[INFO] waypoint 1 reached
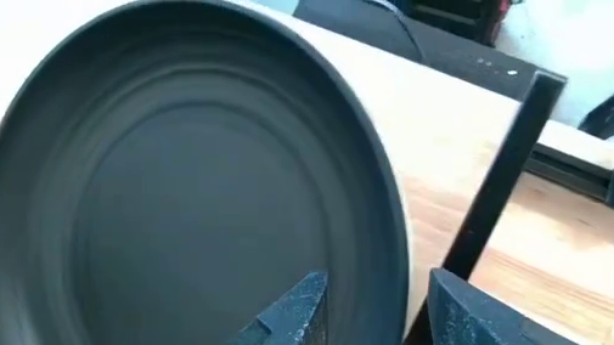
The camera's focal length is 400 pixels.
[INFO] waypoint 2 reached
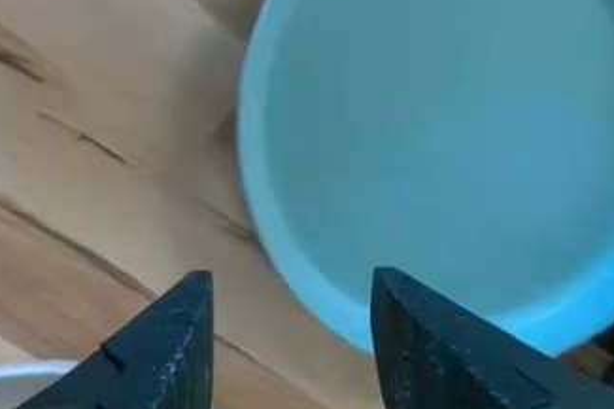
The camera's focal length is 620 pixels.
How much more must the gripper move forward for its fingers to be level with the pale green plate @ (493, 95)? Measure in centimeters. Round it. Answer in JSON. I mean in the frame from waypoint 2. {"estimate_cm": 13}
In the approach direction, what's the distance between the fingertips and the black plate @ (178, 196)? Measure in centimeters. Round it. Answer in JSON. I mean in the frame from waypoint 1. {"estimate_cm": 8}
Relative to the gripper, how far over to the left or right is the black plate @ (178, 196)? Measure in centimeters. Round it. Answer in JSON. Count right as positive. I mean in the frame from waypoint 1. {"right_cm": -9}
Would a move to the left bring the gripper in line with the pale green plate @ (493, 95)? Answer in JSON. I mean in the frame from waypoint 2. {"estimate": false}
